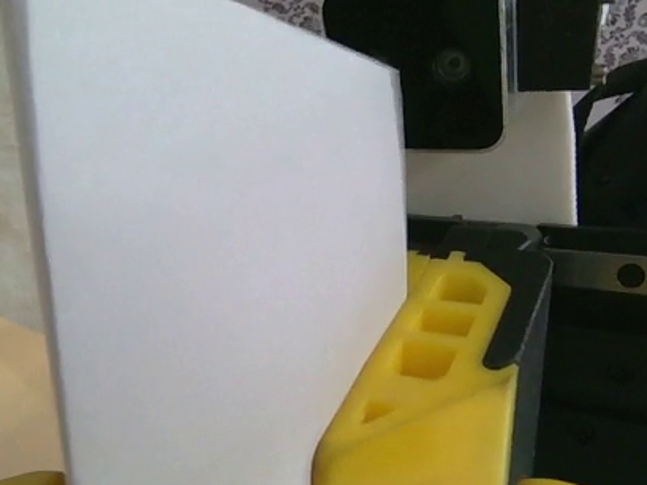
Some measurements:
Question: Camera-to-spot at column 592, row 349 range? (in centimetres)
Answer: 15.5 cm

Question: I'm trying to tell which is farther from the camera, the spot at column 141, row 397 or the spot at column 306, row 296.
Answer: The spot at column 306, row 296

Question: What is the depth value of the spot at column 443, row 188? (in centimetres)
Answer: 16.9 cm

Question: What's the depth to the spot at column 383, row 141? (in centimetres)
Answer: 12.0 cm

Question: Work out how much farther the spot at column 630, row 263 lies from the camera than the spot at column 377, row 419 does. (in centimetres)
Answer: 5.1 cm

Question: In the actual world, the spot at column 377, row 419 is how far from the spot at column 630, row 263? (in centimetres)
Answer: 8.6 cm

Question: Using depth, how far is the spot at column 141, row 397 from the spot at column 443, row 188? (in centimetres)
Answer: 12.0 cm

